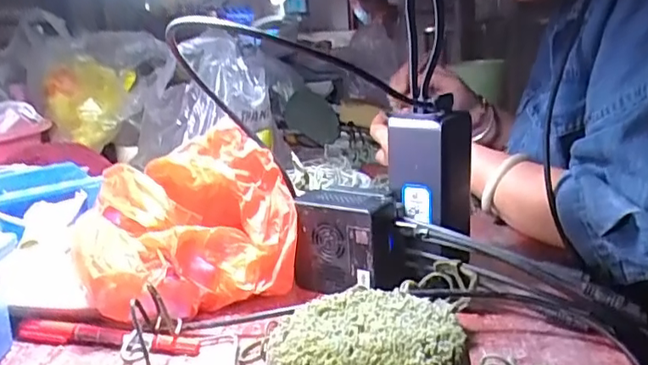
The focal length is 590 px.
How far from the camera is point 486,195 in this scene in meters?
0.575

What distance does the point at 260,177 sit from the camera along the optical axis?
1.543 feet

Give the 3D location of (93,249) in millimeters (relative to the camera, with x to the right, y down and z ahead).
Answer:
(-165, 48, 422)

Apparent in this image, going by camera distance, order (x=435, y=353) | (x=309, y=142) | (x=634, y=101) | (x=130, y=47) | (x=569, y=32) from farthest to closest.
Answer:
(x=309, y=142)
(x=130, y=47)
(x=569, y=32)
(x=634, y=101)
(x=435, y=353)

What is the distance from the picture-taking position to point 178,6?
2.435 metres

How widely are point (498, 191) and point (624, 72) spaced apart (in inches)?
5.90

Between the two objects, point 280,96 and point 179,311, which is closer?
point 179,311

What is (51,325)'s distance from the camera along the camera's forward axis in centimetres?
41.6

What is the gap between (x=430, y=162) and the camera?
0.443m

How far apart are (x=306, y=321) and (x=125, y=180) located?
0.723 ft

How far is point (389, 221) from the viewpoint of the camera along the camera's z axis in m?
0.439

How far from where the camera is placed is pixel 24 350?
1.317 feet

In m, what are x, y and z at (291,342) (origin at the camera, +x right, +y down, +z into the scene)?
(-0.017, 0.082, 0.303)

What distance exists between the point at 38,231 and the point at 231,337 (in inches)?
7.79

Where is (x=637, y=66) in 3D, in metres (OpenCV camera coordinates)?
(0.255, -0.094, 0.479)

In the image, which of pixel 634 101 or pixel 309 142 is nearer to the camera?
pixel 634 101

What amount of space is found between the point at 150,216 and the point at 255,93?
0.257 metres

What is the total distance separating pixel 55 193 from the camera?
0.509 meters

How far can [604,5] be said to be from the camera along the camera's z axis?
1.693 ft

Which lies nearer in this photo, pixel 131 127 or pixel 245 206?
pixel 245 206

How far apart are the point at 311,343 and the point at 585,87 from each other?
1.225 ft

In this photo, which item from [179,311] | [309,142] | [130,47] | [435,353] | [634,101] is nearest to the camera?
[435,353]

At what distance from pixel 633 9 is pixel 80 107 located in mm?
672
